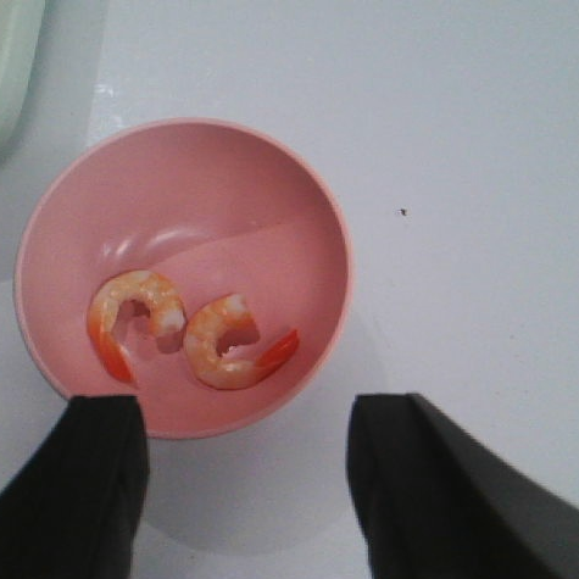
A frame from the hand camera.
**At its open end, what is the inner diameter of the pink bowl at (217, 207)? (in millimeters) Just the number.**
124

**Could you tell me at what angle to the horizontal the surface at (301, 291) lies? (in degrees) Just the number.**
54

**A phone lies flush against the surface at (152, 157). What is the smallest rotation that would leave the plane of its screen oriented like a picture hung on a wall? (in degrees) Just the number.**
21

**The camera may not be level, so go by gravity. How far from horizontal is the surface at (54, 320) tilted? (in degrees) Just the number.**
74

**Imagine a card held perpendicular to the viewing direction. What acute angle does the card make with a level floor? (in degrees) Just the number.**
18

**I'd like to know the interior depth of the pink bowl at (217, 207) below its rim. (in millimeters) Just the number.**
51

